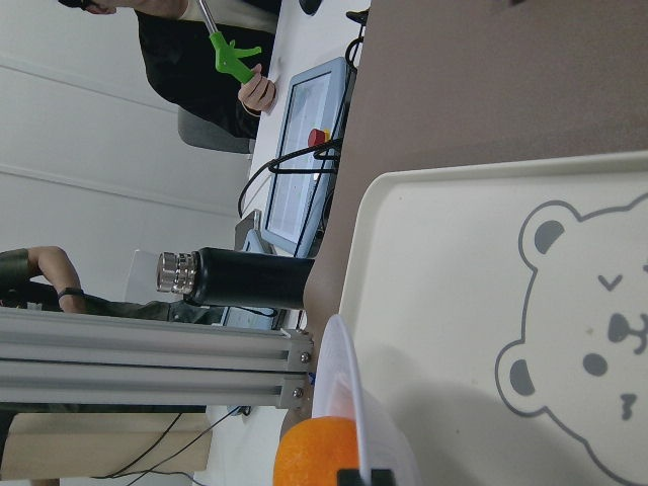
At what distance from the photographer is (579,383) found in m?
0.195

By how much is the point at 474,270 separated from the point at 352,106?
0.231 meters

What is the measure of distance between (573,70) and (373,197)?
163 mm

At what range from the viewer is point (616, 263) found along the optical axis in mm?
190

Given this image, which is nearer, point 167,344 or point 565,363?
point 565,363

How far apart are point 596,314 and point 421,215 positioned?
0.134m

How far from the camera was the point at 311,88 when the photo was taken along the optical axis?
71.3 centimetres

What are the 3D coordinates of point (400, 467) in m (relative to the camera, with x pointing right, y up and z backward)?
(0.025, -0.073, -0.152)

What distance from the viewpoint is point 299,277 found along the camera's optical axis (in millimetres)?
505

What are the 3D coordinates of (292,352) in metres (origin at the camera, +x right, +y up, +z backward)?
(-0.028, -0.096, -0.404)

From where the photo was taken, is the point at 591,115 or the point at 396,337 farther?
the point at 396,337

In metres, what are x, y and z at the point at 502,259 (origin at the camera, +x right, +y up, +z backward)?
(0.093, -0.010, -0.243)

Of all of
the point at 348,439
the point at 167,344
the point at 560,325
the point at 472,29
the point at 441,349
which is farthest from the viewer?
the point at 167,344

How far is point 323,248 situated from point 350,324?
0.308 feet

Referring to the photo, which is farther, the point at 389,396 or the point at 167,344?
the point at 167,344

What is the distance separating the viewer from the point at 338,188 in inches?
16.81

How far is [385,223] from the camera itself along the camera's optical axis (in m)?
0.346

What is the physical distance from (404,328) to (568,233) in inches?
4.90

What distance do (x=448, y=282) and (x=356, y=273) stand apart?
9.6 cm

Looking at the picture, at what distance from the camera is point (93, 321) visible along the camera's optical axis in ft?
1.131

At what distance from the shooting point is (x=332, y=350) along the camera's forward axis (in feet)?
0.730

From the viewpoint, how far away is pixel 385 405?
30.6cm

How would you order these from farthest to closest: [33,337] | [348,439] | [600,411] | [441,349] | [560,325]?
[33,337], [441,349], [560,325], [600,411], [348,439]
